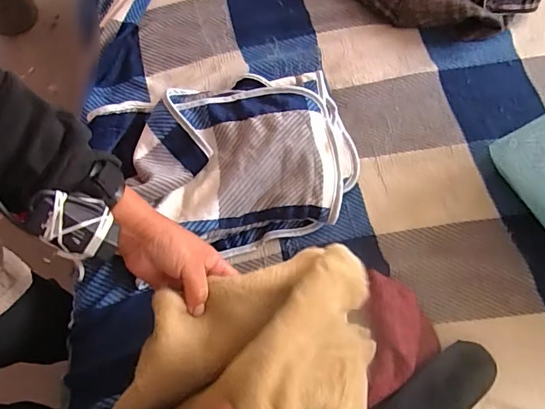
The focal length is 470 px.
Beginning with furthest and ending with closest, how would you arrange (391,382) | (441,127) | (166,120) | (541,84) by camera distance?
(541,84) > (441,127) > (166,120) > (391,382)

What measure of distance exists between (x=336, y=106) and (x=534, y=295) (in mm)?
406

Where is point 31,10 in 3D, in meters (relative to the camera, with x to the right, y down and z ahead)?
(-0.873, -0.704, 1.579)

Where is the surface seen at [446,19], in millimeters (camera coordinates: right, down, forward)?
(307, -330, 841)

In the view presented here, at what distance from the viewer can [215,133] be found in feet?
2.448

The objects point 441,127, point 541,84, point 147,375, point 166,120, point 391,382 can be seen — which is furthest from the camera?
point 541,84

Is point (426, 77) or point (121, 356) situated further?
point (426, 77)

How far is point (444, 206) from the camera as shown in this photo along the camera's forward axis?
2.501 ft

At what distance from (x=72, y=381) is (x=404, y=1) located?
83.2 cm

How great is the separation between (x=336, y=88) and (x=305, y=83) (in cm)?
7.0

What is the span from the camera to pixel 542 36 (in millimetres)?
892

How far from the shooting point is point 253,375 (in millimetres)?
367

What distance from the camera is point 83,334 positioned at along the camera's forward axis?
67.6 cm

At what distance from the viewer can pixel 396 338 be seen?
25.20 inches

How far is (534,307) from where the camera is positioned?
2.339 feet

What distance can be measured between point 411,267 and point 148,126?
1.476 ft

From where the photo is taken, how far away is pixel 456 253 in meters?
0.727

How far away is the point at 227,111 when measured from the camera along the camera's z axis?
75.4cm

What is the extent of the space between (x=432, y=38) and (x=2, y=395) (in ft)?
3.203

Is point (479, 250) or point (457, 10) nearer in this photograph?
point (479, 250)

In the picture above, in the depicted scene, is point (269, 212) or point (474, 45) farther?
point (474, 45)

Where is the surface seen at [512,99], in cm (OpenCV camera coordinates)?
(41.6, -18.7, 85.0)

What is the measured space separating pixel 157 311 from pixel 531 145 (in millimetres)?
568
